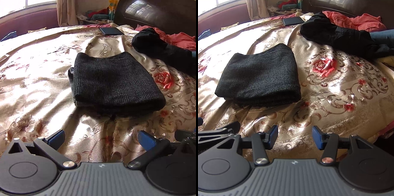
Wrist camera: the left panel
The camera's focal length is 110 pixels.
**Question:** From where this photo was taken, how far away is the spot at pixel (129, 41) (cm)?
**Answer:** I'd say 58.5 centimetres.

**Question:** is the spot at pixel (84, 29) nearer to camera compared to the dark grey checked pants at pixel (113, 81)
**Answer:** no

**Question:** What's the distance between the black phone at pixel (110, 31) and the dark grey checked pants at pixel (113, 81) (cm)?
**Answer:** About 75.5 centimetres.

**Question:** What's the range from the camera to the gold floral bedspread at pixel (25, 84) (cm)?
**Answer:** Close to 27.2 centimetres.

